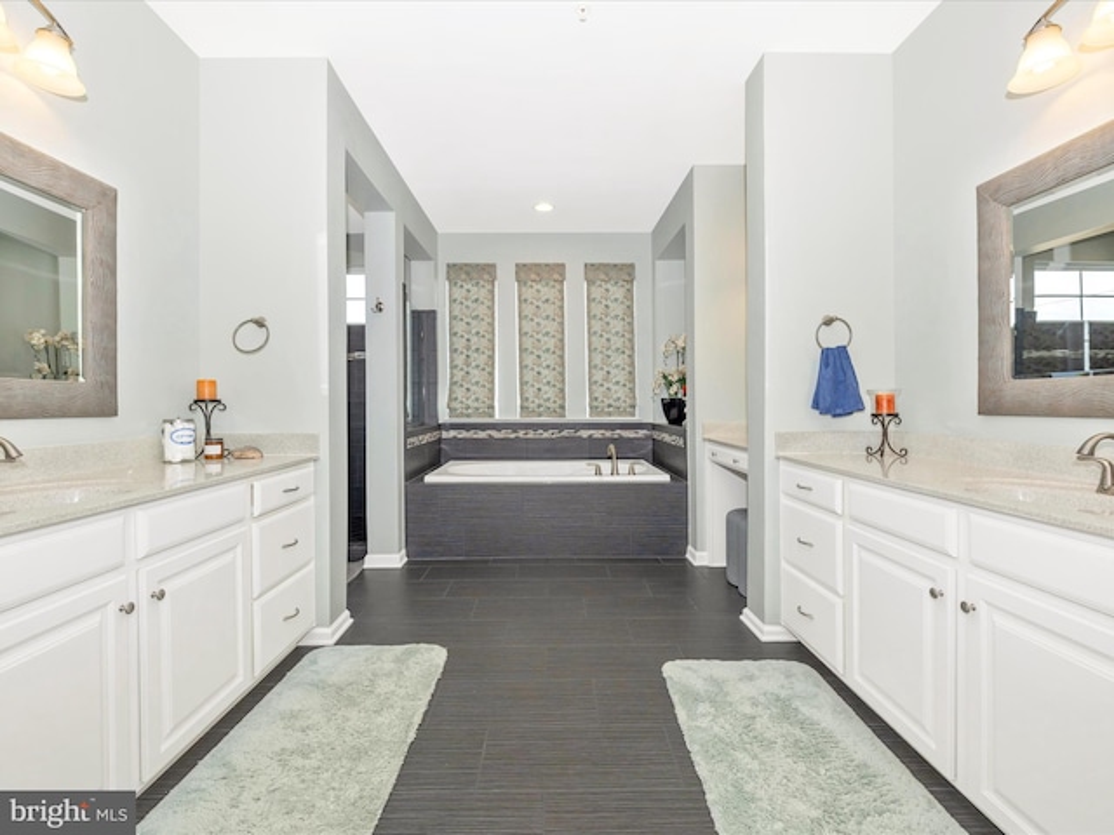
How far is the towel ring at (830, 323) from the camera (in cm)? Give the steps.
Endpoints: (814, 333), (853, 333)
True span ≈ 17.6 cm
Apparent span = 853 - 814 = 39 px
Focal length ≈ 610 px
Depth = focal length × true span / apparent span = 610 × 17.6 / 39 = 275.3 cm
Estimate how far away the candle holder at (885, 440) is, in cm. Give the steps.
Endpoints: (883, 413), (883, 459)
True span ≈ 19.4 cm
Apparent span = 459 - 413 = 46 px
Depth = focal length × true span / apparent span = 610 × 19.4 / 46 = 257.3 cm
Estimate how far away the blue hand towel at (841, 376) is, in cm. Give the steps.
Endpoints: (838, 345), (838, 417)
True span ≈ 31.6 cm
Apparent span = 417 - 345 = 72 px
Depth = focal length × true span / apparent span = 610 × 31.6 / 72 = 267.7 cm
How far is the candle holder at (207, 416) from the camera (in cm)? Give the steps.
Endpoints: (206, 400), (206, 443)
True span ≈ 18.9 cm
Apparent span = 443 - 400 = 43 px
Depth = focal length × true span / apparent span = 610 × 18.9 / 43 = 268.1 cm
